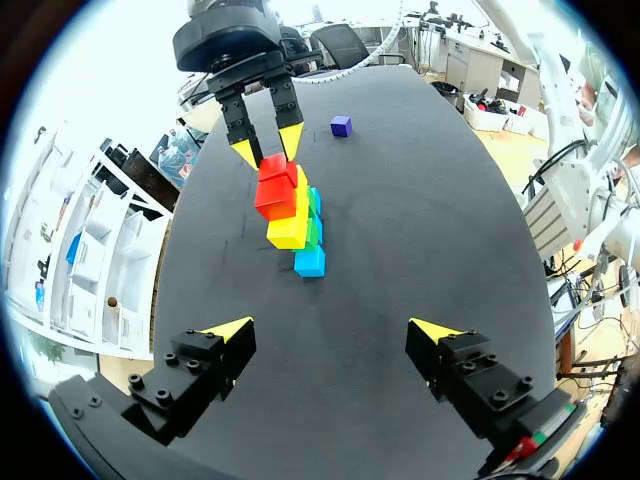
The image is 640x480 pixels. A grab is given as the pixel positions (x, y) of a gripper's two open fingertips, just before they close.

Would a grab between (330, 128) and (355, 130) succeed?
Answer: Yes

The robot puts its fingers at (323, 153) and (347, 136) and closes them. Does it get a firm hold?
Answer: No

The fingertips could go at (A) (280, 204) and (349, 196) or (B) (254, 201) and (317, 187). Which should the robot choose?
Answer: B

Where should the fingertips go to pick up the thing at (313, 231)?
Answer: [[250, 208], [321, 187]]

